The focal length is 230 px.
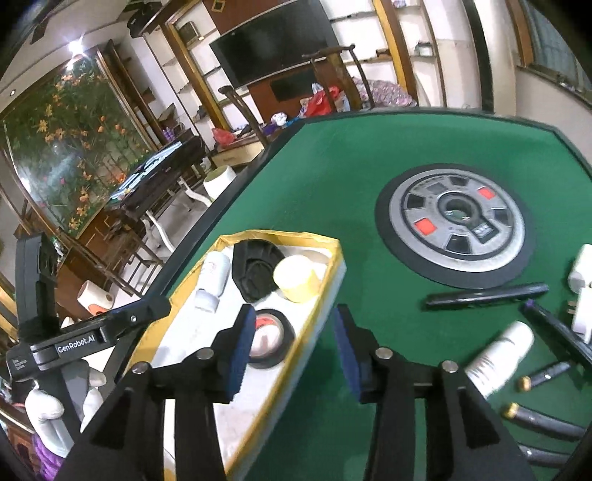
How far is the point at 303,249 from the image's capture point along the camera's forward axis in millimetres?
236

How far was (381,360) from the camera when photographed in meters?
0.072

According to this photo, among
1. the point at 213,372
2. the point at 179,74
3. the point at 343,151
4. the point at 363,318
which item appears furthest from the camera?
the point at 179,74

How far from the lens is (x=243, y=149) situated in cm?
225.6

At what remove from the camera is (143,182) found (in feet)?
4.200

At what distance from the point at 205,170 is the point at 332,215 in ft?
9.193

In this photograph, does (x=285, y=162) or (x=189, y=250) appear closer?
(x=189, y=250)

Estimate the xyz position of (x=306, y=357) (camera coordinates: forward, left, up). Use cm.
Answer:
(18.2, -1.0, -9.5)

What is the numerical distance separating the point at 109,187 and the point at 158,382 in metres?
3.159

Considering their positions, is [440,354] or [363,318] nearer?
[440,354]

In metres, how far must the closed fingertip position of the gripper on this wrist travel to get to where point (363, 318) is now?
0.096

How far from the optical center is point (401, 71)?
1.363 m

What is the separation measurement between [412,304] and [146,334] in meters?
0.299

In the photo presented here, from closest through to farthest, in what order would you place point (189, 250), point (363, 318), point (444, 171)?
point (363, 318), point (444, 171), point (189, 250)

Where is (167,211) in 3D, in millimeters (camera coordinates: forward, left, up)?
(2603, 1661, 485)

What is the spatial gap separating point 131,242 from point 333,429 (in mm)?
2086

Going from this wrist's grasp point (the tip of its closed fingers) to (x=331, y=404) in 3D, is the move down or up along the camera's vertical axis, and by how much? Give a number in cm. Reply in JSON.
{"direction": "down", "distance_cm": 9.1}

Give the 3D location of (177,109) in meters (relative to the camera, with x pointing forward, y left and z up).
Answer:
(2.504, 1.690, 2.011)

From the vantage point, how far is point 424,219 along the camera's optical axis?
0.242 meters

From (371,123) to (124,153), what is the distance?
10.285 ft

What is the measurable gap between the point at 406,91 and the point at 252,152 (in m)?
1.678

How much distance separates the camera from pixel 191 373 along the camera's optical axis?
0.066 metres

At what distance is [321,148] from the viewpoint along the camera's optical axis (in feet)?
1.536

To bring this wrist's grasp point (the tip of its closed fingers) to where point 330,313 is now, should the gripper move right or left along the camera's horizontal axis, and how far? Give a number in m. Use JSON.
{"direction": "right", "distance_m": 0.033}

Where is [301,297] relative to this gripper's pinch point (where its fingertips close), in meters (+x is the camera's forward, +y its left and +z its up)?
(0.085, -0.005, -0.010)

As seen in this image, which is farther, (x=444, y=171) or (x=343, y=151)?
(x=343, y=151)

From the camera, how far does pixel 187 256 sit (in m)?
0.366
